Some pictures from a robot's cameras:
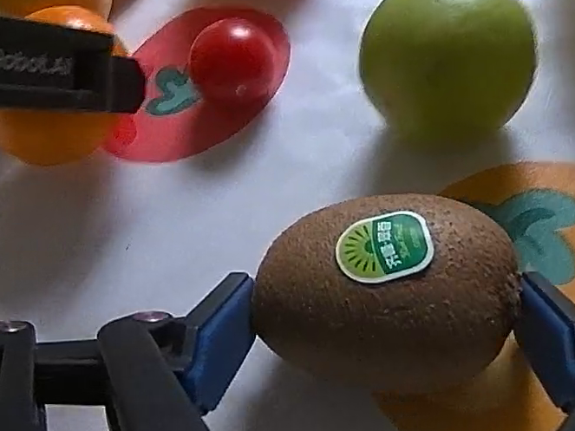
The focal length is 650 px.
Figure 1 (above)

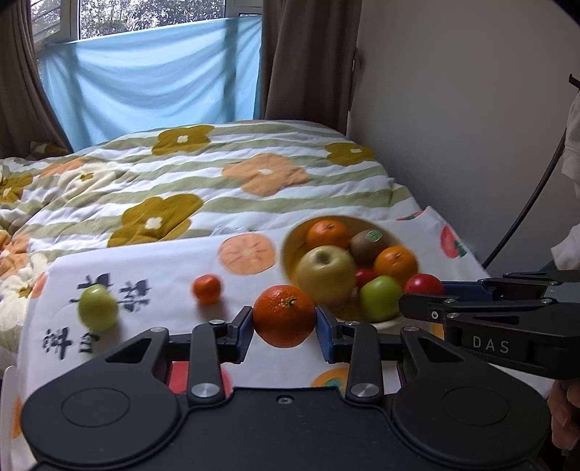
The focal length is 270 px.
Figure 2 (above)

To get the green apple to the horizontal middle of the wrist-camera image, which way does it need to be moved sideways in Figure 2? right
